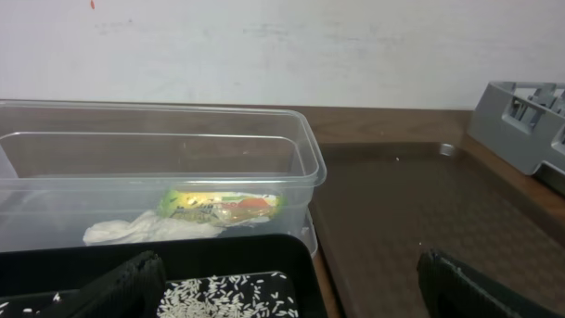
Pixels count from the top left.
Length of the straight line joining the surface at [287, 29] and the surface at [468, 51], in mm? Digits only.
373

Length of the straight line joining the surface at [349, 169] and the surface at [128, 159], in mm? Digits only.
285

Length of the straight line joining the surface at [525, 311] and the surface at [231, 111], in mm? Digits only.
301

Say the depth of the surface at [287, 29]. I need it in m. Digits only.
0.530

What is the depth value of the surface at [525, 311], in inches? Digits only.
2.3

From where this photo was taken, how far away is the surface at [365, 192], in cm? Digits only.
38.6

